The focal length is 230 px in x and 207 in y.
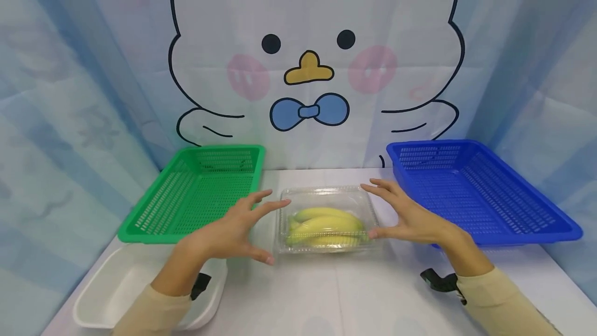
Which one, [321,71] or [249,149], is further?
[249,149]

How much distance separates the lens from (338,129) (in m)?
0.66

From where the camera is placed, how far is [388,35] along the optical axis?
0.49 metres

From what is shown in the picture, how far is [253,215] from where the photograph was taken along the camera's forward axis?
0.40 m

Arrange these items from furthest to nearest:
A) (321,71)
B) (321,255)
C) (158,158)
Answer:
(158,158) → (321,71) → (321,255)

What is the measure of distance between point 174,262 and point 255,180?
0.28 metres

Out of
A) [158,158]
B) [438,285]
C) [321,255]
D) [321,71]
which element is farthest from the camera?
[158,158]

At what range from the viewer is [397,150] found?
66.3 cm

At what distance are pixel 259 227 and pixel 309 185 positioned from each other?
8.04 inches

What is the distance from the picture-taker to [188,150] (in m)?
0.68

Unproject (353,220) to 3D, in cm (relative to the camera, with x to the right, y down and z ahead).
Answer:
(13.4, 13.1, 53.1)

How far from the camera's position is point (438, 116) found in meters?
0.62

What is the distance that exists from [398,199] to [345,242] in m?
0.16

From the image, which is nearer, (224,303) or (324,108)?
(224,303)

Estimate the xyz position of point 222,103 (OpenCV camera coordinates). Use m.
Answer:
(-0.200, -0.199, 0.611)

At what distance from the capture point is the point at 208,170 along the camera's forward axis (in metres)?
0.73

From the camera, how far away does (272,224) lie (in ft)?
1.87

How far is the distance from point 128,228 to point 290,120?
464 millimetres

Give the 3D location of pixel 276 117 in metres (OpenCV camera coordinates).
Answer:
(-0.052, -0.155, 0.603)

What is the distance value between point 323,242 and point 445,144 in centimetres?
48.1

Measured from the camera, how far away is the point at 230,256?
0.36 meters

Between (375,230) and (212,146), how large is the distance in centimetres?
51.7

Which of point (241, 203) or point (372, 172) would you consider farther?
point (372, 172)
